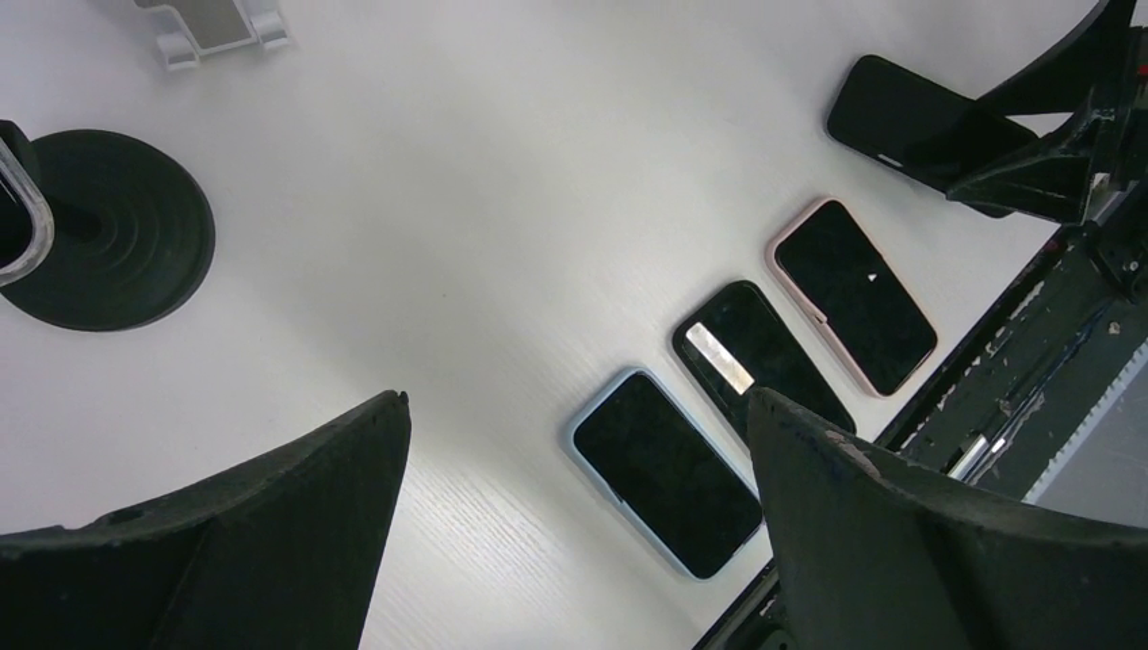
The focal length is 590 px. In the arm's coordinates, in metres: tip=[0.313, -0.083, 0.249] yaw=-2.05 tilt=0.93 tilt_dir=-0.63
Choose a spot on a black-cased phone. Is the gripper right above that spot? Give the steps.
Black-cased phone: pixel (758, 359)
Where the gripper would land: (508, 367)
Error right in the image ≈ 0.177 m
Error up in the image ≈ 0.003 m
Image right, in the arm's axes = (cos(yaw), sin(yaw)) = (cos(-2.05), sin(-2.05)) = (-0.461, -0.887)
Image up, in the arm's axes = (-sin(yaw), cos(yaw)) = (0.887, -0.461)
Move = error right · image right + error up · image up = 0.177 · (-0.461, -0.887) + 0.003 · (0.887, -0.461) = (-0.079, -0.158) m
Target = tip + move = (0.313, -0.083) + (-0.079, -0.158) = (0.234, -0.241) m
Distance to move = √((-0.079)² + (-0.158)²) = 0.177 m
Lined up (within 0.02 m)? 0.177 ≥ 0.02, so no
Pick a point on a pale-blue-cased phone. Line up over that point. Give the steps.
Pale-blue-cased phone: pixel (664, 474)
Where the gripper would land: (508, 367)
Error right in the image ≈ 0.104 m
Error up in the image ≈ -0.074 m
Image right, in the arm's axes = (cos(yaw), sin(yaw)) = (cos(-2.05), sin(-2.05)) = (-0.461, -0.887)
Image up, in the arm's axes = (-sin(yaw), cos(yaw)) = (0.887, -0.461)
Move = error right · image right + error up · image up = 0.104 · (-0.461, -0.887) + (-0.074) · (0.887, -0.461) = (-0.114, -0.058) m
Target = tip + move = (0.313, -0.083) + (-0.114, -0.058) = (0.199, -0.141) m
Distance to move = √((-0.114)² + (-0.058)²) = 0.128 m
Lined up before the move (within 0.02 m)? 0.128 ≥ 0.02, so no
